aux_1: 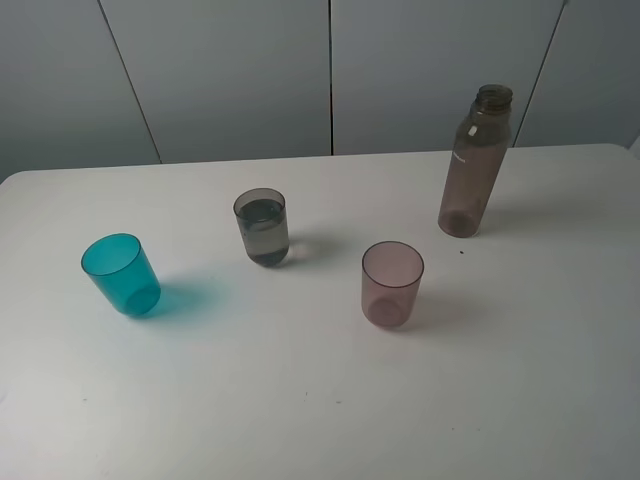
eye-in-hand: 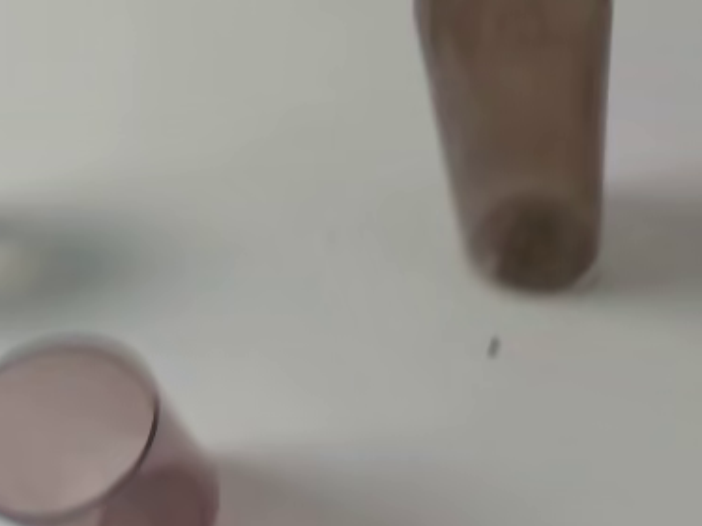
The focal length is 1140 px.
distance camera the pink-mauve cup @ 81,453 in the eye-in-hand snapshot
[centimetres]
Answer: 42.7
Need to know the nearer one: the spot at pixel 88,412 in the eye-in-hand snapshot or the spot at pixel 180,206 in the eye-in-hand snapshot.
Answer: spot at pixel 88,412 in the eye-in-hand snapshot
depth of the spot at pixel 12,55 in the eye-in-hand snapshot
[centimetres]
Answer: 63.0
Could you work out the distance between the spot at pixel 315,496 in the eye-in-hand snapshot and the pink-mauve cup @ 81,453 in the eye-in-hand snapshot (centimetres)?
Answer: 9.2
